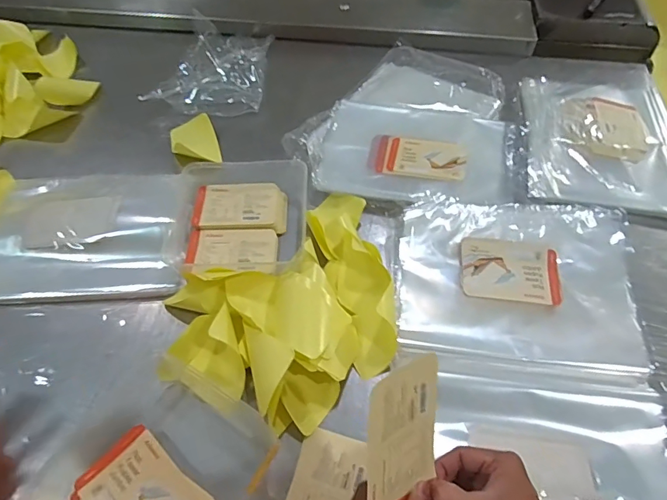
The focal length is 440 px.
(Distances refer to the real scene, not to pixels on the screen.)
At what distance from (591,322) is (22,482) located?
2.255ft

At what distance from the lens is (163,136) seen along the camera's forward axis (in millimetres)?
855

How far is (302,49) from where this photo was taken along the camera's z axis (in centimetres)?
101.8

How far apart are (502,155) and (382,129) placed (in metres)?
0.213

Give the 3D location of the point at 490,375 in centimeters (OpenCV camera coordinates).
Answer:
(19.5, 15.6, 55.2)

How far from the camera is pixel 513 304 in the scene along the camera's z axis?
1.950 feet

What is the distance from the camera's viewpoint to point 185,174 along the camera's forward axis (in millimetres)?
720

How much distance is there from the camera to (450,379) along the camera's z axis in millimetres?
555

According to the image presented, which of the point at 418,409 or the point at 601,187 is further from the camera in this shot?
the point at 601,187

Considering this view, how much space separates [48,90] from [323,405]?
80.2cm

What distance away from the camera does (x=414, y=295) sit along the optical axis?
0.607 meters

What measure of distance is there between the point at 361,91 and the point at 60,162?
1.927 feet

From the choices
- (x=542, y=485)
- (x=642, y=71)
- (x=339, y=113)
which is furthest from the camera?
(x=642, y=71)

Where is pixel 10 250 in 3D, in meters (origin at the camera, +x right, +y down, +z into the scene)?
(-0.478, 0.001, 0.657)

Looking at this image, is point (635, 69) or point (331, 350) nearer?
point (331, 350)

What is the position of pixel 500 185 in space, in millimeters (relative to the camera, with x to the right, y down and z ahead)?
(271, -105, 720)

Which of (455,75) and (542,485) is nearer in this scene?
(542,485)

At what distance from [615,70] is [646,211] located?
1.412 ft

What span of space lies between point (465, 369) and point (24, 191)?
2.523ft

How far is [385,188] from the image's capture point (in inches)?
28.23

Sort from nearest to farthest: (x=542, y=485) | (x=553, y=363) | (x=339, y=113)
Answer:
(x=542, y=485)
(x=553, y=363)
(x=339, y=113)

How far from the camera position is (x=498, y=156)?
0.755m

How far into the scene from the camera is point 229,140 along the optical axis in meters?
0.816
